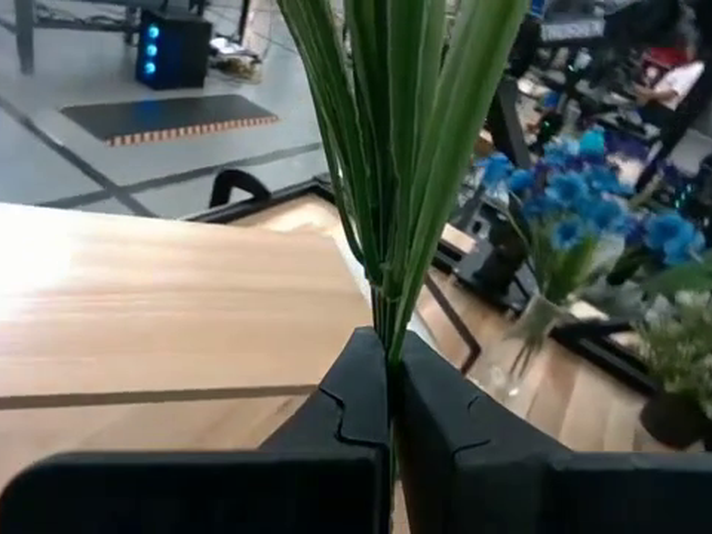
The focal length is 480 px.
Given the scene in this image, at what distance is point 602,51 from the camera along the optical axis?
64.6cm

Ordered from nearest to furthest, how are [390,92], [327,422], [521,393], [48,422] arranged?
1. [327,422]
2. [390,92]
3. [48,422]
4. [521,393]

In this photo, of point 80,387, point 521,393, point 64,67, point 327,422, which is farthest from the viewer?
point 64,67

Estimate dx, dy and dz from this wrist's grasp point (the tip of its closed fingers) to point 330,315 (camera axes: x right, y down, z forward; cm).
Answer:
(-3.0, 2.1, 29.8)

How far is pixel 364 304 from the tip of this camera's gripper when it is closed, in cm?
32.8

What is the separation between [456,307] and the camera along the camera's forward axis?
0.77 meters

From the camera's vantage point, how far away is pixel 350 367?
0.08m

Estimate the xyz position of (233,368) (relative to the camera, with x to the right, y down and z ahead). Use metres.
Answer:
(-0.083, 0.069, 0.324)

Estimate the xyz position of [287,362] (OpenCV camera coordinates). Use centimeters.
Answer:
(-5.0, 6.9, 34.6)

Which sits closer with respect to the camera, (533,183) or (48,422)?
(48,422)

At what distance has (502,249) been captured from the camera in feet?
2.52

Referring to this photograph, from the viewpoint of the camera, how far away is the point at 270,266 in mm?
433

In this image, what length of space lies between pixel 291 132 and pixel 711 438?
339.8cm

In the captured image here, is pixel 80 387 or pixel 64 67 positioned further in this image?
pixel 64 67

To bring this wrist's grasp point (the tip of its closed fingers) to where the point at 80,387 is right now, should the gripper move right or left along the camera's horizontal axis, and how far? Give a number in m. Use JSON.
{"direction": "left", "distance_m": 0.167}

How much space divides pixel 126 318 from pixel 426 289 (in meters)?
0.53

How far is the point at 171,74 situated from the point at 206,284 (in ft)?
12.03

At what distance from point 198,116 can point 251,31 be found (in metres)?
2.12

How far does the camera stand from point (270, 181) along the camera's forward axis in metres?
2.88

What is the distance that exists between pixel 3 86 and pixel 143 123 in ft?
2.53

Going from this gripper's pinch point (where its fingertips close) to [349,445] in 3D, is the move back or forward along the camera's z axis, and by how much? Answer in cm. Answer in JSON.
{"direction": "back", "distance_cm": 5.1}

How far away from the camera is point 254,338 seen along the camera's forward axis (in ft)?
1.16

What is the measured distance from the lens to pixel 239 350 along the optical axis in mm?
338

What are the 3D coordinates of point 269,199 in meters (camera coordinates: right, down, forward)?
(-0.147, -0.114, 0.811)

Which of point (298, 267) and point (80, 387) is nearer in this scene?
point (80, 387)

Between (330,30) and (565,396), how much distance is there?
703mm

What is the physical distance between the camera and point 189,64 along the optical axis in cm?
356.9
